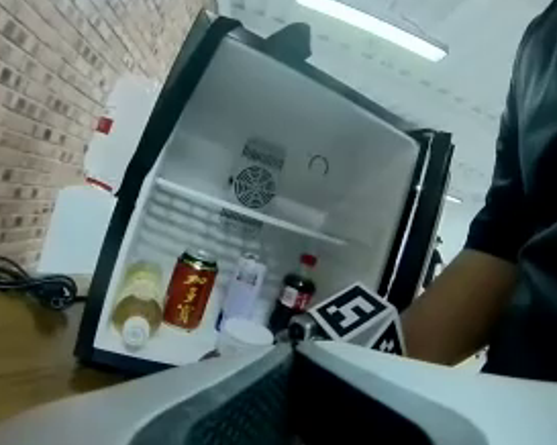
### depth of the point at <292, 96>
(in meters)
That's 0.56 meters.

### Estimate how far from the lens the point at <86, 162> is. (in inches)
Its depth is about 46 inches.

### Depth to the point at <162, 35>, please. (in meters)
1.82 meters.

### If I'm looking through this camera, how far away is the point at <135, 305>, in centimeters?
About 42 centimeters from the camera.

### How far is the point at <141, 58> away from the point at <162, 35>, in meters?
0.27 meters

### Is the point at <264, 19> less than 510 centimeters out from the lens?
Yes

